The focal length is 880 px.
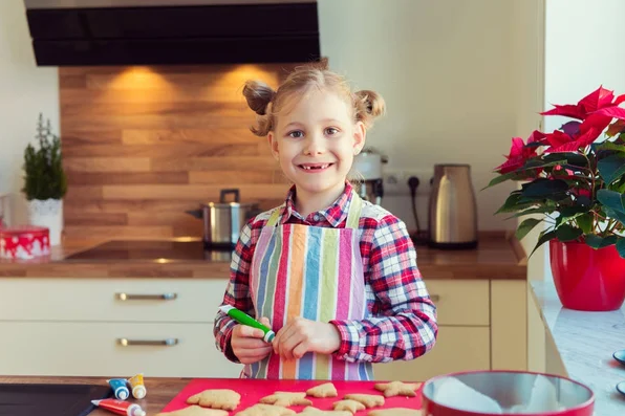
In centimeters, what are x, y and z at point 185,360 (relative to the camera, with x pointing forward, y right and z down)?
(252, -37, 44)

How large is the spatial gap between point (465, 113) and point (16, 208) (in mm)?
1617

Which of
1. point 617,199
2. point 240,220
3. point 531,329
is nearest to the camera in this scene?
point 617,199

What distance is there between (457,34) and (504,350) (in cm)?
109

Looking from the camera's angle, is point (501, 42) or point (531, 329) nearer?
point (531, 329)

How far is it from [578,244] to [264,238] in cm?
55

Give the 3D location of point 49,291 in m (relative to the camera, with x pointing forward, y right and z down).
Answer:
(2.56, -0.77, 0.24)

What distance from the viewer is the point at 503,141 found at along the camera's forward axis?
292cm

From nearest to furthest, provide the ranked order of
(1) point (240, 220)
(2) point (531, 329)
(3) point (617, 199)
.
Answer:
(3) point (617, 199), (2) point (531, 329), (1) point (240, 220)

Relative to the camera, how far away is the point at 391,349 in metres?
1.37

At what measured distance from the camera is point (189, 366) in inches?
99.3

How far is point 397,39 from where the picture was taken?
294 centimetres

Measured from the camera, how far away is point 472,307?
241cm

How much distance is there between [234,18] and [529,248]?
1126mm

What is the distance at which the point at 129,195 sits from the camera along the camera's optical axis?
309cm

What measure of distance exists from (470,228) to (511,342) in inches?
16.8

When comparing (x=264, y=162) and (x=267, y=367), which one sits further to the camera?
(x=264, y=162)

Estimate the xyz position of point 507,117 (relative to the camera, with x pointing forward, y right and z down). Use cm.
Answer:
(292, 65, -30)

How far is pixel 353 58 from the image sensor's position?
2.96m

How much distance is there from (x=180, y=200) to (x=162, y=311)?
63 centimetres

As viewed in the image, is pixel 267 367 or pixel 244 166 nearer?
pixel 267 367

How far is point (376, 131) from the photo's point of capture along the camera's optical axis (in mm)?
2961

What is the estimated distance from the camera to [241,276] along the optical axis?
154 centimetres
